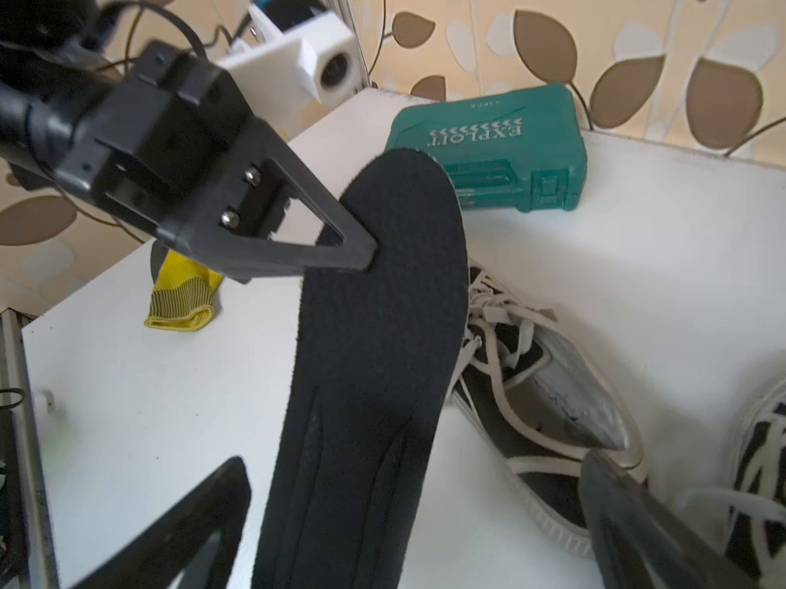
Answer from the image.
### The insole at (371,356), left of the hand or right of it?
left

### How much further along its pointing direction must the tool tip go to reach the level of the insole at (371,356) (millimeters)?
58

